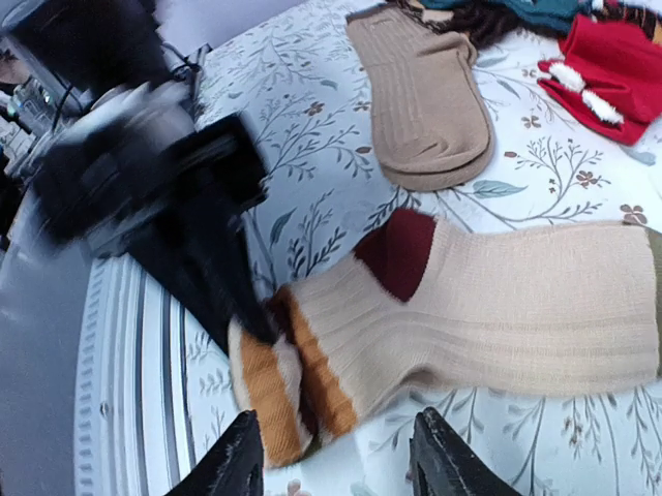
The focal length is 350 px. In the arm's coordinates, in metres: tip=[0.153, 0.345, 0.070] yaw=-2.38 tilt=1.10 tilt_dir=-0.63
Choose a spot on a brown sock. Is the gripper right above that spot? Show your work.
Brown sock: pixel (432, 134)
Going straight down, the gripper lands at: (382, 438)
Gap right in the image ≈ 0.053 m
Gap up in the image ≈ 0.168 m
Image right, in the arm's axes = (cos(yaw), sin(yaw)) = (cos(-2.38), sin(-2.38)) = (-0.724, -0.690)
Image up, in the arm's axes = (-sin(yaw), cos(yaw)) = (0.690, -0.724)
Move = gap right × image right + gap up × image up = 0.053 × (-0.724, -0.690) + 0.168 × (0.690, -0.724) = (0.078, -0.158) m
New position = tip + move = (0.153, 0.345) + (0.078, -0.158) = (0.231, 0.187) m
Length of the move = √(0.078² + (-0.158)²) = 0.176 m
Lined up (within 0.02 m)? 0.176 ≥ 0.02, so no
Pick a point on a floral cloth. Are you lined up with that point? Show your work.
Floral cloth: pixel (293, 72)
Going straight down, the gripper lands at: (382, 438)
Gap right in the image ≈ -0.059 m
Gap up in the image ≈ 0.345 m
Image right, in the arm's axes = (cos(yaw), sin(yaw)) = (cos(-2.38), sin(-2.38)) = (-0.724, -0.690)
Image up, in the arm's axes = (-sin(yaw), cos(yaw)) = (0.690, -0.724)
Move = gap right × image right + gap up × image up = -0.059 × (-0.724, -0.690) + 0.345 × (0.690, -0.724) = (0.281, -0.209) m
New position = tip + move = (0.153, 0.345) + (0.281, -0.209) = (0.434, 0.136) m
Length of the move = √(0.281² + (-0.209)²) = 0.350 m
Lined up (within 0.02 m)? 0.350 ≥ 0.02, so no
